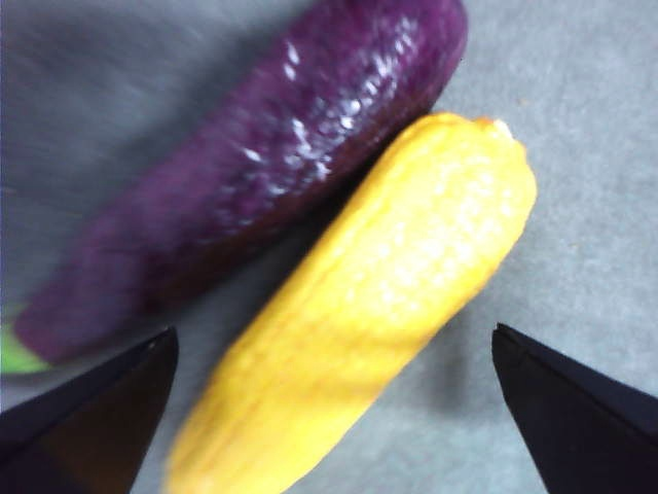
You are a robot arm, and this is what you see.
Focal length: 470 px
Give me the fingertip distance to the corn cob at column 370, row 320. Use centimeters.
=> 2.6 cm.
